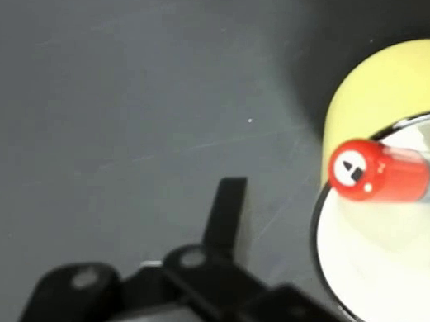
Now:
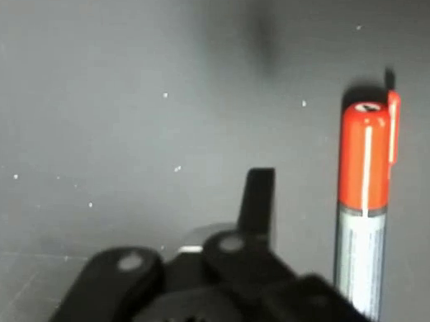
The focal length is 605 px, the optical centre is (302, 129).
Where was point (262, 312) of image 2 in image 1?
on the gripper
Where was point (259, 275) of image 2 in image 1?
on the gripper
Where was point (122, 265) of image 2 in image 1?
on the gripper
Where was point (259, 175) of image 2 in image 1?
on the gripper
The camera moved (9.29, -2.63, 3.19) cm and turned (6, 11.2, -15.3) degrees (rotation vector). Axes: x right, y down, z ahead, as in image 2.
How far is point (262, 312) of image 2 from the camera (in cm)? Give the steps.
Match in image 1: it moves with the camera, so can't triangulate
Depth ~ 9.4 cm
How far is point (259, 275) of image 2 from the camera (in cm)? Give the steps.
Match in image 1: it moves with the camera, so can't triangulate
Depth ~ 10.8 cm
